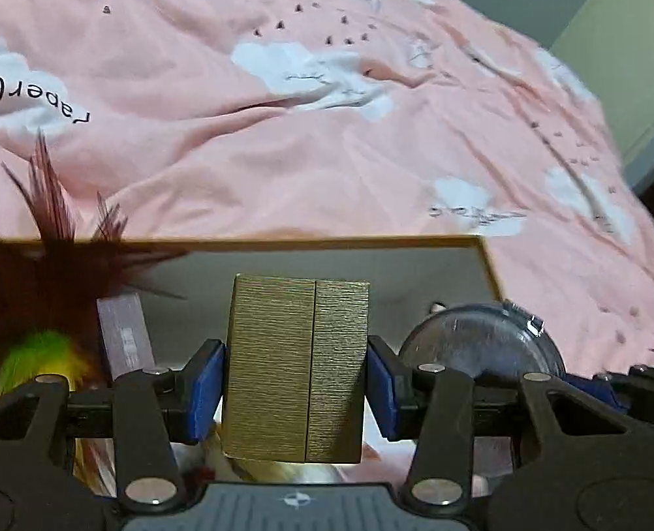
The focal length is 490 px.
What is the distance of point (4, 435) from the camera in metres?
0.074

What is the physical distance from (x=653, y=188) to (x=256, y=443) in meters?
2.379

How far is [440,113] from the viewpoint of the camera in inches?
27.52

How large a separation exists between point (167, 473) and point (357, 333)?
0.278 feet

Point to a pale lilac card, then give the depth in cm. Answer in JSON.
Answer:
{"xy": [127, 336], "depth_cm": 22.9}

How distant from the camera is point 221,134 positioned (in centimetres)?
43.1

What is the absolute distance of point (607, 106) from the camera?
1.998m

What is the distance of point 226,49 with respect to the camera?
491 mm

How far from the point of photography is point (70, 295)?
0.222 m

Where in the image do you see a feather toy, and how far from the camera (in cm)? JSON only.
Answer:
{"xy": [46, 281], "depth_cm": 21.3}

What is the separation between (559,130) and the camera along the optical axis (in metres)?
0.807

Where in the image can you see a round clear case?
(480, 343)

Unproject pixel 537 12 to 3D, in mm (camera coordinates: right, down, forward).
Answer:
(1111, -1277, 2101)

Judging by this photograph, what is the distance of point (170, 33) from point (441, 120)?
413mm

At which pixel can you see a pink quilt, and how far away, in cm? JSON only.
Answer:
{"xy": [176, 27], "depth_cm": 44.0}

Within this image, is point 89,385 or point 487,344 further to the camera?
point 89,385

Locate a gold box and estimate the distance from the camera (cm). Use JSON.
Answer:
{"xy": [297, 369], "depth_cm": 14.0}

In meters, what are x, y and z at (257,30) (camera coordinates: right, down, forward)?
(-0.083, -0.287, 0.545)

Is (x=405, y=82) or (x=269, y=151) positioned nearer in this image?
(x=269, y=151)

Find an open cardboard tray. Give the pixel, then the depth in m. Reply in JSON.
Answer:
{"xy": [482, 265], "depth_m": 0.310}

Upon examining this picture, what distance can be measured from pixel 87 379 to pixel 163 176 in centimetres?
20.0

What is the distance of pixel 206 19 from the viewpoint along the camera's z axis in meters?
0.466

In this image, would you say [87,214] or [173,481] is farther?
[87,214]
